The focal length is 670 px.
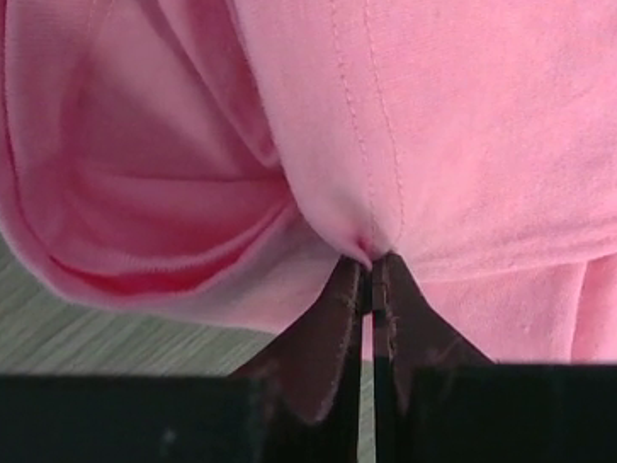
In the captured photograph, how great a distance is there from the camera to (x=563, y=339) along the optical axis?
0.168m

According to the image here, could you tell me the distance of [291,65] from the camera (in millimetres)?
117

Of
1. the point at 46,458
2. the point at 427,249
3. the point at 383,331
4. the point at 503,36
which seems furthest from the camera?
the point at 427,249

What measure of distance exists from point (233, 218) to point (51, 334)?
52mm

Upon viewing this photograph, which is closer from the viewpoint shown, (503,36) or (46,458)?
(46,458)

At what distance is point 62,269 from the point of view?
138 mm

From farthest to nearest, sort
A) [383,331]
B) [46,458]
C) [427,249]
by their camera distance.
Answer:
[427,249] > [383,331] > [46,458]

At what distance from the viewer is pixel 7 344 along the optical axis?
158mm

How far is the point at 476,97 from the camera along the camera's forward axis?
0.429 feet

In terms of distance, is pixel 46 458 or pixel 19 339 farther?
pixel 19 339

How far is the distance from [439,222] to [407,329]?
0.052 meters

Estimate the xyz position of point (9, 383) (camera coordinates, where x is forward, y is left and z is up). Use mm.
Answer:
(37, 15, -8)

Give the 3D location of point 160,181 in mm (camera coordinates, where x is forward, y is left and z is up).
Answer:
(138, 29, 10)

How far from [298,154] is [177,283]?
0.125 ft

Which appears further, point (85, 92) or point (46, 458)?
point (85, 92)

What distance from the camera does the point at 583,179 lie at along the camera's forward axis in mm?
144

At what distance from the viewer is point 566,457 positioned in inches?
1.24

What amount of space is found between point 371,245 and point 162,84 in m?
0.053

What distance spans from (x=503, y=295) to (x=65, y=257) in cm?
9.8

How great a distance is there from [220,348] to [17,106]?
0.247 ft

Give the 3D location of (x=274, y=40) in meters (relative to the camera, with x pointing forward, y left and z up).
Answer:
(0.114, 0.006, 0.033)

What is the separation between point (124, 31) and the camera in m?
0.120

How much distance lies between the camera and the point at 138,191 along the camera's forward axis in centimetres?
13.8
